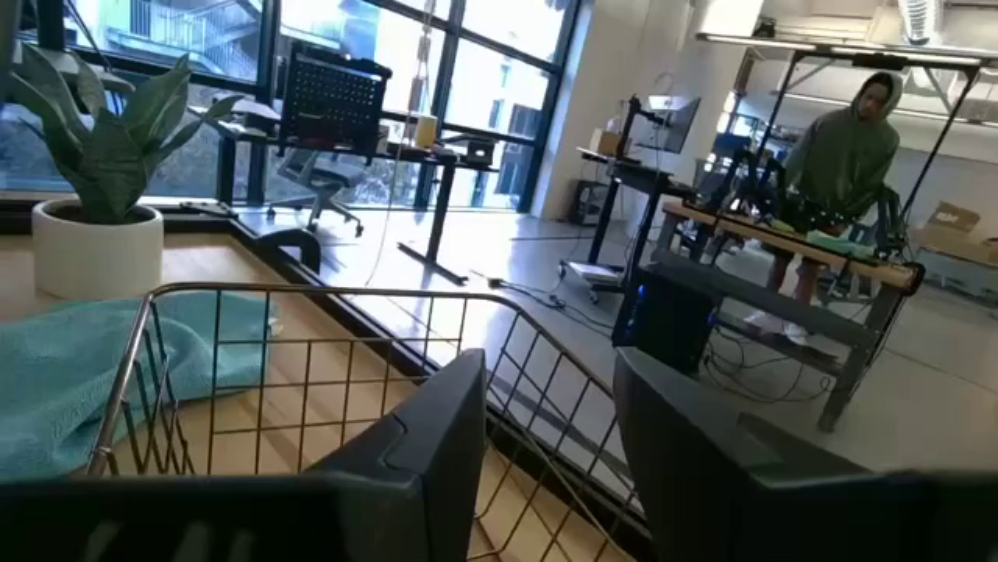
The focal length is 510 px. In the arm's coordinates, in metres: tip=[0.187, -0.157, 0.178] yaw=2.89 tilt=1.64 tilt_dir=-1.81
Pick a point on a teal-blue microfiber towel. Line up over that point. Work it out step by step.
Teal-blue microfiber towel: pixel (60, 345)
Going straight down, the gripper lands: below the picture
Gap right in the picture ≈ -0.295 m
Gap up in the picture ≈ 0.227 m
Picture right, in the arm's axes = (cos(yaw), sin(yaw)) = (cos(2.89), sin(2.89)) = (-0.969, 0.249)
Picture up, in the arm's axes = (-sin(yaw), cos(yaw)) = (-0.249, -0.969)
Move = gap right * picture right + gap up * picture up = -0.295 * (-0.969, 0.249) + 0.227 * (-0.249, -0.969) = (0.229, -0.293) m
New position = tip + move = (0.187, -0.157) + (0.229, -0.293) = (0.416, -0.450) m
Distance to move = sqrt(0.229^2 + (-0.293)^2) = 0.372 m
Lined up to begin with (within 0.02 m)? 0.372 >= 0.02, so no
